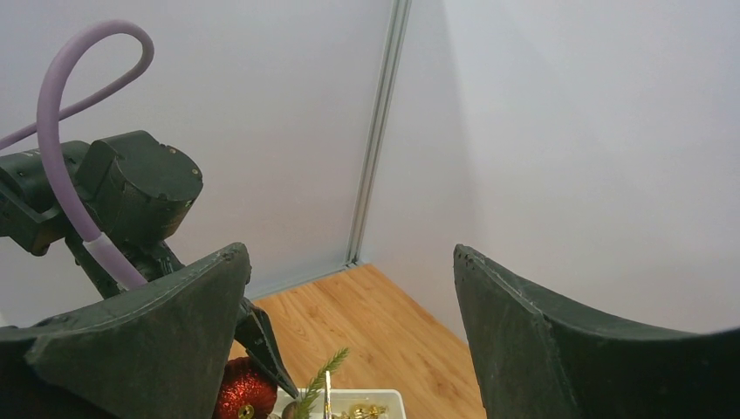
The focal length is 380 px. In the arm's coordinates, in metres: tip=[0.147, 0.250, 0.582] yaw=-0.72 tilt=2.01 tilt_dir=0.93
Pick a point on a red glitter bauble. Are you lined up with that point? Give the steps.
Red glitter bauble: pixel (248, 388)
Going straight down, the gripper lands: below the image
Offset right in the image ≈ -0.057 m
Offset up in the image ≈ 0.075 m
Image right, in the arm's axes = (cos(yaw), sin(yaw)) = (cos(-0.72), sin(-0.72)) = (0.752, -0.659)
Image up, in the arm's axes = (-sin(yaw), cos(yaw)) = (0.659, 0.752)
Move = offset right * image right + offset up * image up = -0.057 * (0.752, -0.659) + 0.075 * (0.659, 0.752) = (0.007, 0.094) m
New position = tip + move = (0.147, 0.250) + (0.007, 0.094) = (0.154, 0.344) m
Length of the move = sqrt(0.007^2 + 0.094^2) = 0.094 m
Lined up (within 0.02 m)? 0.094 >= 0.02, so no
